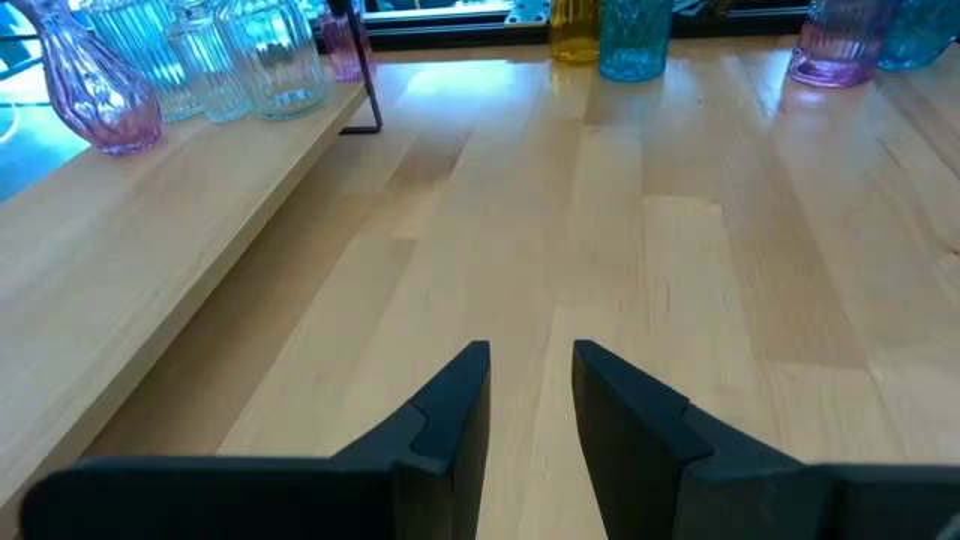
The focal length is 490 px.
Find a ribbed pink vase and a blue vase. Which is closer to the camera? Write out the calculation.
Ribbed pink vase: pixel (105, 102), depth ~ 32.6 cm
Blue vase: pixel (635, 50), depth ~ 44.1 cm
Compare the depths: 32.6 < 44.1
Closer: ribbed pink vase
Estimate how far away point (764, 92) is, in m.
0.410
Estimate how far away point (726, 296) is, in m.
0.251
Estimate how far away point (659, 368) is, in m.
0.225
